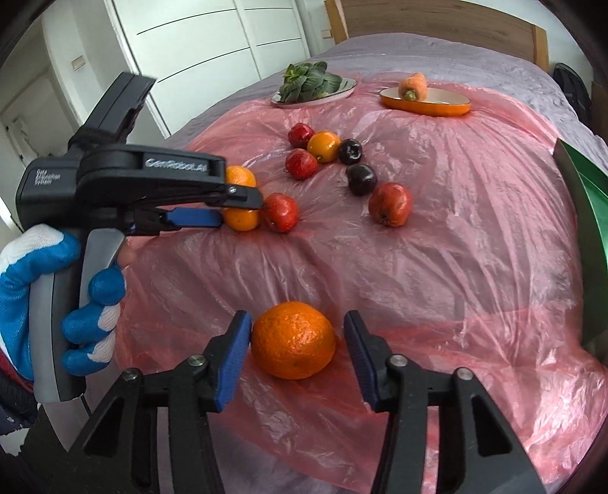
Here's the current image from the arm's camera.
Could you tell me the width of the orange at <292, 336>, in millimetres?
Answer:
Around 42 mm across.
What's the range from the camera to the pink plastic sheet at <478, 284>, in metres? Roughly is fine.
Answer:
0.10 m, roughly.
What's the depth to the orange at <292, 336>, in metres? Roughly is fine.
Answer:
0.10 m, roughly.
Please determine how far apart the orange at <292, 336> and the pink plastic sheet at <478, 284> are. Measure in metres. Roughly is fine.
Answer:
It comes to 0.11 m.
